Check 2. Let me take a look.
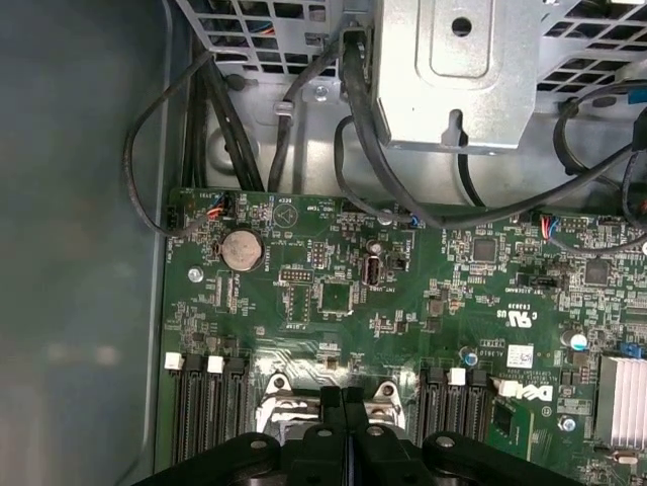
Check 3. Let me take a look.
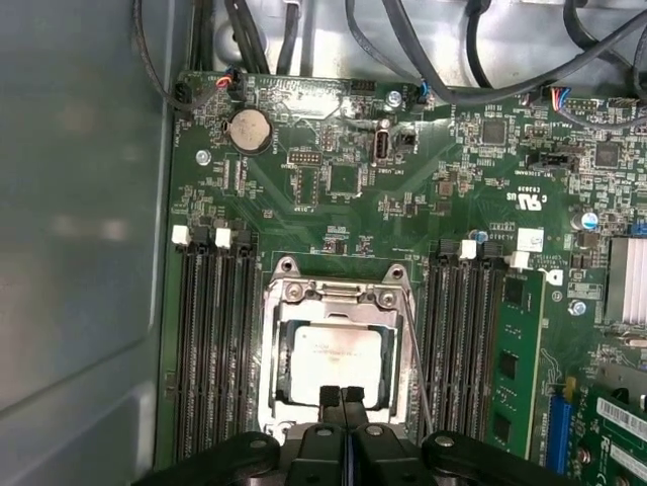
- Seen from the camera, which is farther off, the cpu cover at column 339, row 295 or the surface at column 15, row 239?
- The cpu cover at column 339, row 295.
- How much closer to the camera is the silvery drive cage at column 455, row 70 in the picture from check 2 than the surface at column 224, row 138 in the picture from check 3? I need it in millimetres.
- 81 mm.
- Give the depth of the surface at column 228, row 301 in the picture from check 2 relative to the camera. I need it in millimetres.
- 205 mm.
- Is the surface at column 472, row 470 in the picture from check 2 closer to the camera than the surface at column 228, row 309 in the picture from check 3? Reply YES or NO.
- YES.
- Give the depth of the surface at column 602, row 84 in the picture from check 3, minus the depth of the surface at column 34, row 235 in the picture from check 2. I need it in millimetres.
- 101 mm.
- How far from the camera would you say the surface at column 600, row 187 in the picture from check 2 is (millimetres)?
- 215 mm.
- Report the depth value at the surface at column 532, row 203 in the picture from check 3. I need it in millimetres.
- 202 mm.
